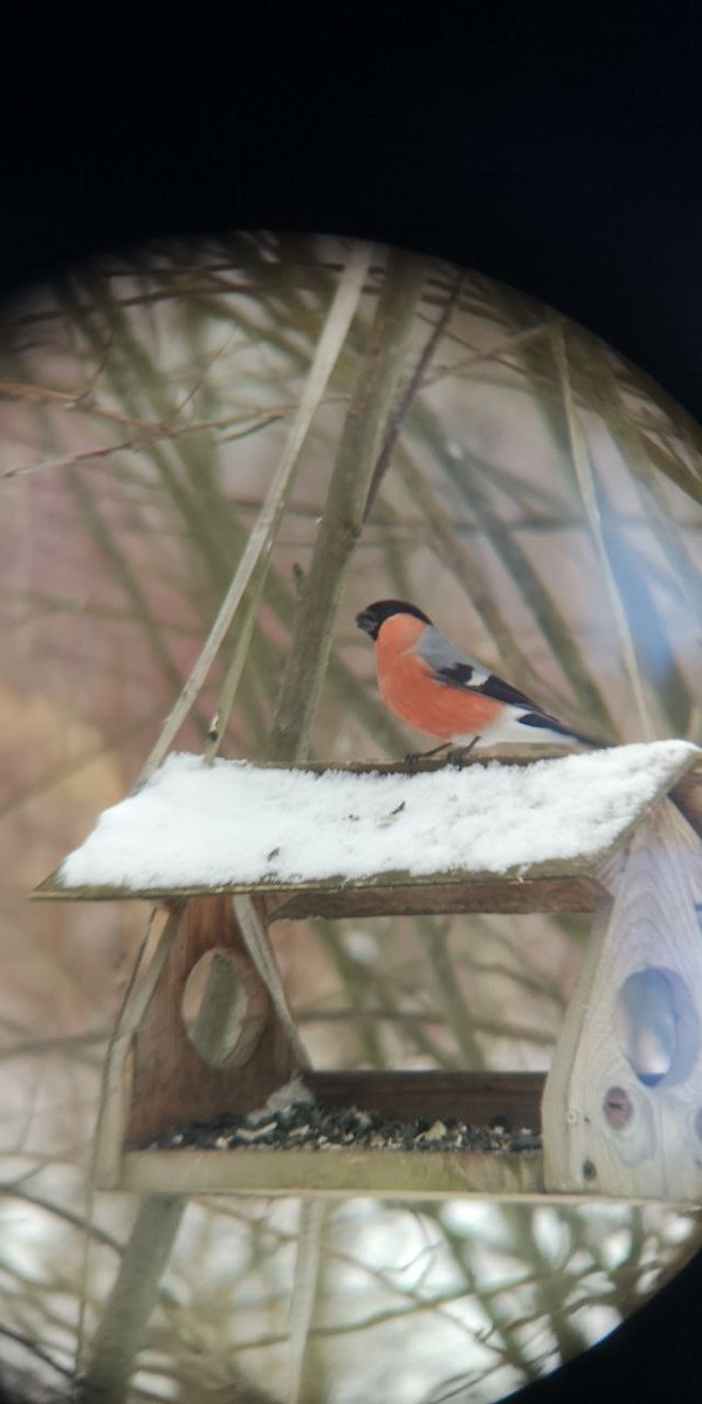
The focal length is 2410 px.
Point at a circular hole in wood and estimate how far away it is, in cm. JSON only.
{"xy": [220, 1010], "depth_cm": 142.7}
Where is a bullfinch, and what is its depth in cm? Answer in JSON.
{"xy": [451, 687], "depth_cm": 133.0}
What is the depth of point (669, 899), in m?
1.313
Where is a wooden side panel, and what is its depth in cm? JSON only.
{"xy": [174, 1052], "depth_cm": 136.8}
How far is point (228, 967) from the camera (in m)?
1.416
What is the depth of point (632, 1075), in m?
1.284
